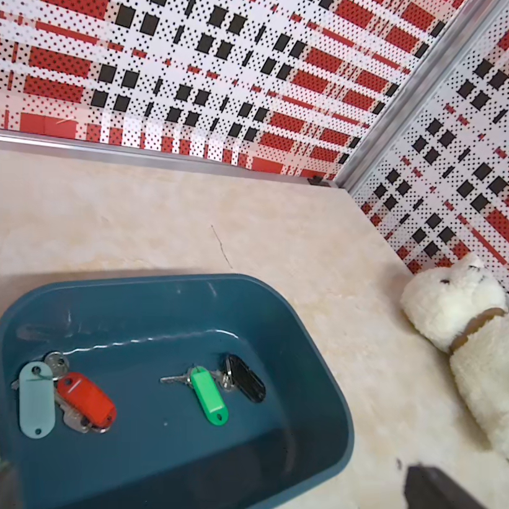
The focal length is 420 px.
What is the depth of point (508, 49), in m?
0.631
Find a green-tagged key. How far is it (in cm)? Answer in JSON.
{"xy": [199, 377], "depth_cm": 35.7}
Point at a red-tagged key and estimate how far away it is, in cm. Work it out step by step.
Location: (79, 390)
Edge pixels: (62, 377), (113, 422)
Apparent size = sqrt((113 - 62)**2 + (422 - 377)**2) = 68 px
Physical size ~ 4.8 cm
Depth = focal length * physical size / apparent size = 420 * 4.8 / 68 = 29.6 cm
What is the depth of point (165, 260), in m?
0.448
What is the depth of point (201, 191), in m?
0.567
